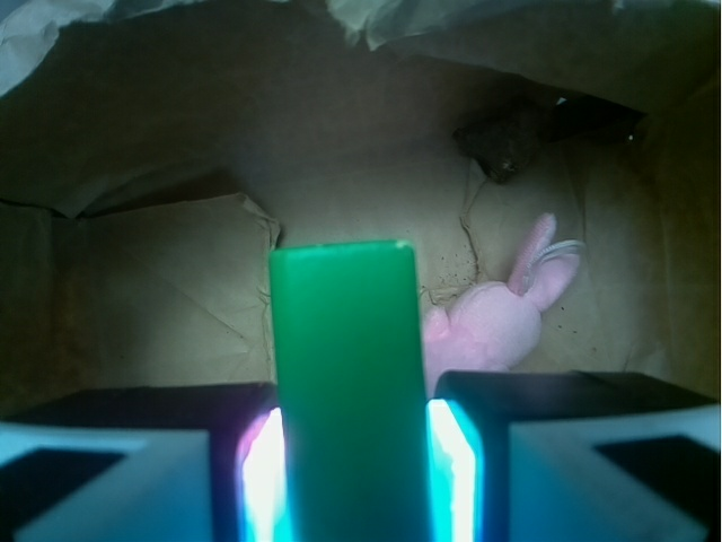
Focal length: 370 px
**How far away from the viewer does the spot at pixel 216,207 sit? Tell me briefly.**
The camera sees the spot at pixel 216,207 at a depth of 18.2 cm.

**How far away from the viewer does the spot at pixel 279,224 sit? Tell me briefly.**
The camera sees the spot at pixel 279,224 at a depth of 18.0 cm.

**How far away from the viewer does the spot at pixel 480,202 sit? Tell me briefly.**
The camera sees the spot at pixel 480,202 at a depth of 16.9 cm.

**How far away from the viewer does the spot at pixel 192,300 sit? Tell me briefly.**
The camera sees the spot at pixel 192,300 at a depth of 18.1 cm.

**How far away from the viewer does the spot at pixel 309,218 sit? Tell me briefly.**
The camera sees the spot at pixel 309,218 at a depth of 17.9 cm.

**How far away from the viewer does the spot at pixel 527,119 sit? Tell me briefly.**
The camera sees the spot at pixel 527,119 at a depth of 14.0 cm.

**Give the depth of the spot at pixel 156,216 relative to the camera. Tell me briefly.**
Relative to the camera, the spot at pixel 156,216 sits at a depth of 18.4 cm.

